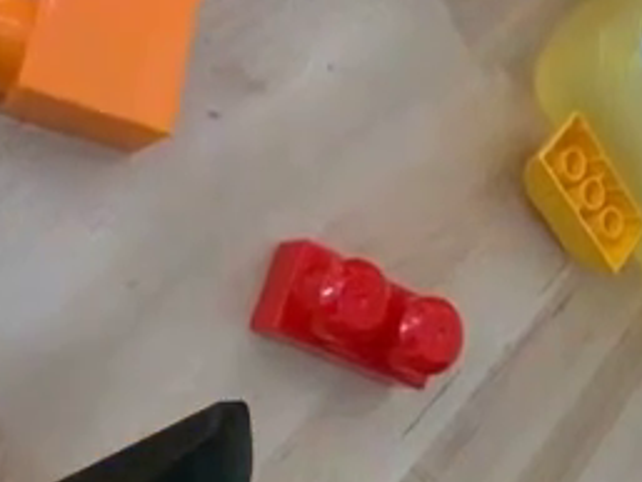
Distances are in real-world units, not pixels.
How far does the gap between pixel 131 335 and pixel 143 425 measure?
1.08 inches

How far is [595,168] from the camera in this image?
1.088ft

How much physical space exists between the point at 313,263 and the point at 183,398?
0.190 feet

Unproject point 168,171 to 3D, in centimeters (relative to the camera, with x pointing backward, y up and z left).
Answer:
(-26.4, 2.1, 4.6)

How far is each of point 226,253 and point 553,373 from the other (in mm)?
156

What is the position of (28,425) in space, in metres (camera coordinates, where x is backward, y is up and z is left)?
(-0.239, -0.052, 0.080)

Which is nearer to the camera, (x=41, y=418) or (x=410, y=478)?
(x=41, y=418)

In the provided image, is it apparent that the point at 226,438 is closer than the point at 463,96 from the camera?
Yes

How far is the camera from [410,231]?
1.007ft

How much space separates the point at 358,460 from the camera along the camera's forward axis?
28.9 centimetres

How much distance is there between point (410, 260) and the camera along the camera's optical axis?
0.306m

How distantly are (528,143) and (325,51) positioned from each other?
10.0cm

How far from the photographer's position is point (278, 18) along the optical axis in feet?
0.941

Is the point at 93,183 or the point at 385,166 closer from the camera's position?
the point at 93,183

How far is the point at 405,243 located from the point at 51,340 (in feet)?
0.417

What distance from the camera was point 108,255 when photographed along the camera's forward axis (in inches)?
9.98

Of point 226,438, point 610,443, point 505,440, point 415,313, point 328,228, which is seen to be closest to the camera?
point 226,438

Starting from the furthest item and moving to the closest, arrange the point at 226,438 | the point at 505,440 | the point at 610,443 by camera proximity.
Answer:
the point at 610,443 → the point at 505,440 → the point at 226,438

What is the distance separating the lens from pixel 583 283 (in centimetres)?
35.2

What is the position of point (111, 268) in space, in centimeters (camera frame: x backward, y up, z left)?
(-25.4, -0.9, 6.0)

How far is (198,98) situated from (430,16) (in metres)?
0.103

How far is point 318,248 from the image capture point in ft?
0.870

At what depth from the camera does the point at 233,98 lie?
0.276 meters
